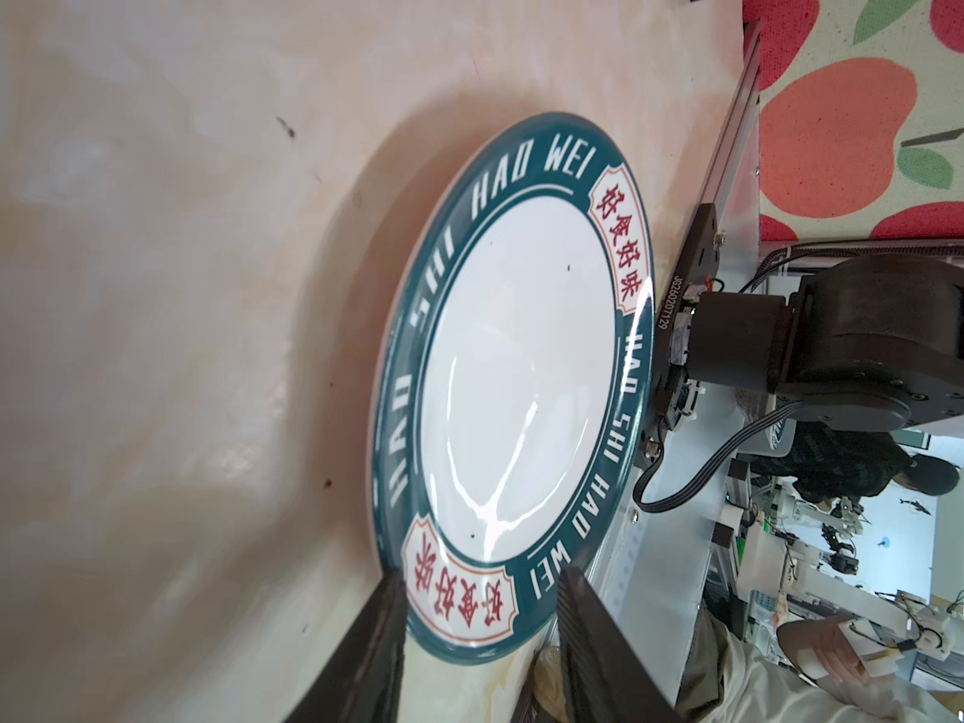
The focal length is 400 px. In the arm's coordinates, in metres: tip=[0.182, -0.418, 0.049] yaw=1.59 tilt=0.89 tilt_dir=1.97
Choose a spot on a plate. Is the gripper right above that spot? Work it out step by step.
Plate: at (514, 363)
Where the gripper would land: (414, 543)
Gap right in the picture ≈ 0.049 m
Gap up in the picture ≈ 0.038 m
Picture right, in the arm's axes = (cos(yaw), sin(yaw)) = (cos(1.59), sin(1.59)) = (-0.019, 1.000)
Picture up, in the arm's axes = (-sin(yaw), cos(yaw)) = (-1.000, -0.019)
Move = gap right × picture right + gap up × picture up = 0.049 × (-0.019, 1.000) + 0.038 × (-1.000, -0.019) = (-0.039, 0.048) m
New position = tip + move = (0.182, -0.418) + (-0.039, 0.048) = (0.143, -0.370) m
Distance to move = √((-0.039)² + 0.048²) = 0.062 m
Lined up (within 0.02 m)? 0.062 ≥ 0.02, so no
